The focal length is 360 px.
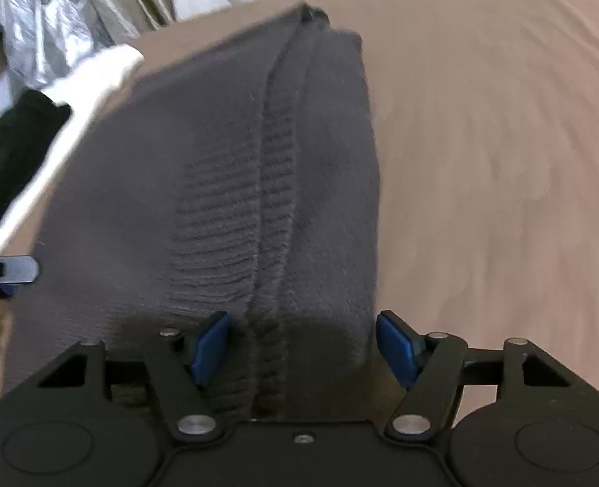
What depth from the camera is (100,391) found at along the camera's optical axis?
6.2cm

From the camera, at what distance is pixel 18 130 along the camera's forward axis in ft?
1.33

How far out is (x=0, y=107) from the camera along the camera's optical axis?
0.87 m

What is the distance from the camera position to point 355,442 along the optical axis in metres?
0.05

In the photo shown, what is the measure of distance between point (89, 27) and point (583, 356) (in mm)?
1492

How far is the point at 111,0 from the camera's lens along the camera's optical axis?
0.98 metres

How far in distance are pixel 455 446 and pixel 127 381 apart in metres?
0.07

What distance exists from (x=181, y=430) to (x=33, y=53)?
4.519ft

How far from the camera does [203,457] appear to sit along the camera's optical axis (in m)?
0.05

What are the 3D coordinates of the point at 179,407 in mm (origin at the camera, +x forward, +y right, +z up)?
(61, -22, -31)

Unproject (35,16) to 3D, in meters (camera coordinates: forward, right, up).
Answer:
(0.826, -0.915, 0.776)

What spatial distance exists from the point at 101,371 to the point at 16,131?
536mm

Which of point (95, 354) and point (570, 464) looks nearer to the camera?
point (570, 464)

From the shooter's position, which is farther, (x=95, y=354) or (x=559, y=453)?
(x=95, y=354)

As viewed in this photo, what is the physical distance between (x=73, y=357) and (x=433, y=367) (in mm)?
88

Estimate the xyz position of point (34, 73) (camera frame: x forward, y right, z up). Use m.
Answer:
(0.890, -0.894, 0.567)

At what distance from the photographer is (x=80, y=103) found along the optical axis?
1.481ft

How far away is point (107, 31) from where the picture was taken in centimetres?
105.1

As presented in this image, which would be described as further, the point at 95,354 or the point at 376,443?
the point at 95,354

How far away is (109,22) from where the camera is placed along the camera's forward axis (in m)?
1.03

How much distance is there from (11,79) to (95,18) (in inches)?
14.93
